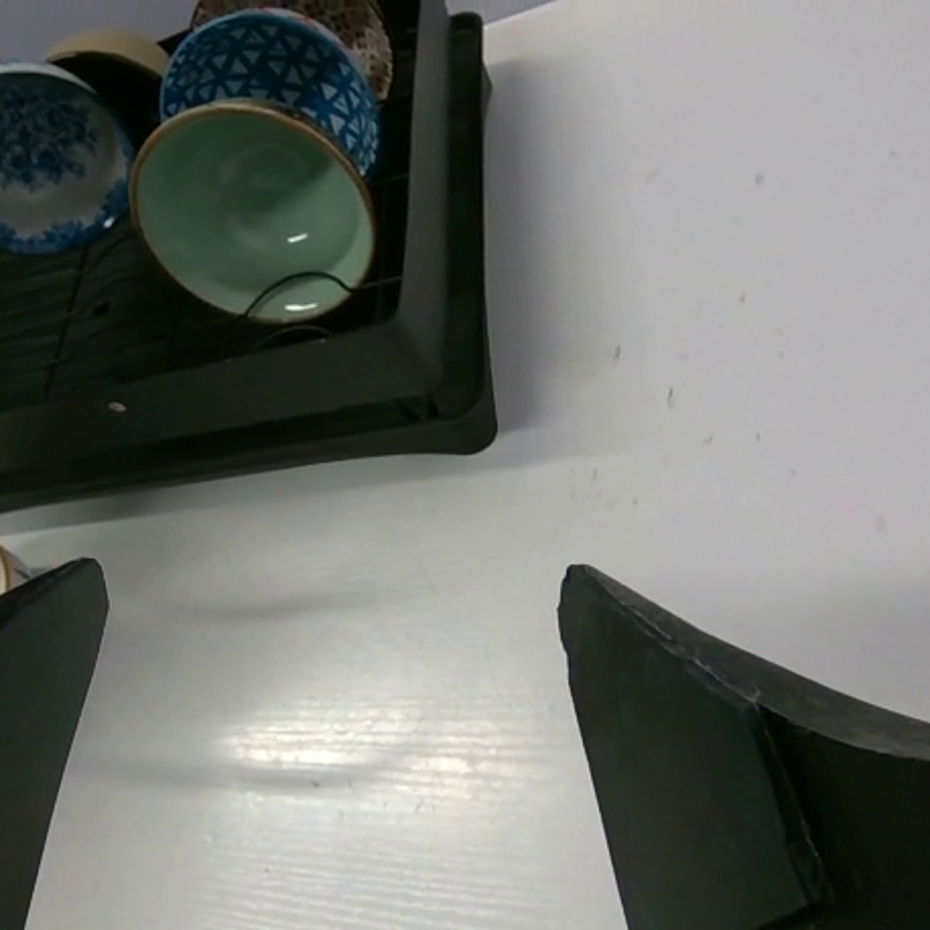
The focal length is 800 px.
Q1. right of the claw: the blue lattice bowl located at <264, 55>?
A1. no

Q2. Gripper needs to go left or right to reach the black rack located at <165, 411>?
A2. left

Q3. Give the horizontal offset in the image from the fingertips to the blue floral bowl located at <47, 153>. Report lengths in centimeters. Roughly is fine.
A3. 18 centimeters to the left

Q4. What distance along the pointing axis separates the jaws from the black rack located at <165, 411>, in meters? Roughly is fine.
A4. 0.20 meters

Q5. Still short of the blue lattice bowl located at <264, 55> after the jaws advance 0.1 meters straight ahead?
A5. yes

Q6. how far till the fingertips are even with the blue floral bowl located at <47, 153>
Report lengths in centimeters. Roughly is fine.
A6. 37 centimeters

